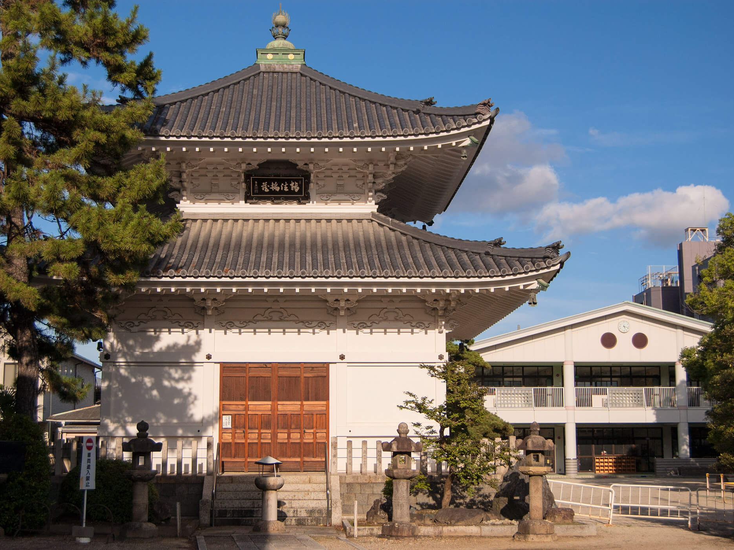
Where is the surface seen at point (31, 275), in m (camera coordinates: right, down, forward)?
(-6.57, 0.02, 14.60)

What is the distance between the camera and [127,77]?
15138 mm

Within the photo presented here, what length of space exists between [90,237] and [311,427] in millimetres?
6859

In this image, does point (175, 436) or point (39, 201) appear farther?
point (175, 436)

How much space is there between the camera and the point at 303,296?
1756 cm

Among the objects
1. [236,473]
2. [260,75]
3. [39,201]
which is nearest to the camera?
[39,201]

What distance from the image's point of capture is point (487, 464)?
15107mm

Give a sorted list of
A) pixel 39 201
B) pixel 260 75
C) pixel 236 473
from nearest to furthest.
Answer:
pixel 39 201 < pixel 236 473 < pixel 260 75

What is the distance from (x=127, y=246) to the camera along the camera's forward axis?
1370cm

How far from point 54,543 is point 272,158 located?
10.0m

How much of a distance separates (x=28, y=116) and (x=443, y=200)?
1223cm

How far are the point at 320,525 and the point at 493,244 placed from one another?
7.50 m

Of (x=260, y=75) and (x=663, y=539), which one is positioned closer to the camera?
(x=663, y=539)

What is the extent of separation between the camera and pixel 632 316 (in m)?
42.2

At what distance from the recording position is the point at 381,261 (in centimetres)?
1719

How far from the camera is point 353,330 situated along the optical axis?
17.7 meters

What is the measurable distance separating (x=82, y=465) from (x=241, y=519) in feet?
12.1

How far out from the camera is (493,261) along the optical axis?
1723 cm

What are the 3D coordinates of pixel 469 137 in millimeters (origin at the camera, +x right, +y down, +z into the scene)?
(2507, -3360, 18154)

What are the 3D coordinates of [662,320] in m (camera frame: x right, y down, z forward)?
(16.63, 2.56, 41.95)

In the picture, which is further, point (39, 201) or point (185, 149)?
point (185, 149)

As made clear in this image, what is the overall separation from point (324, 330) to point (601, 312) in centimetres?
2763

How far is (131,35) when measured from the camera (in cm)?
1521
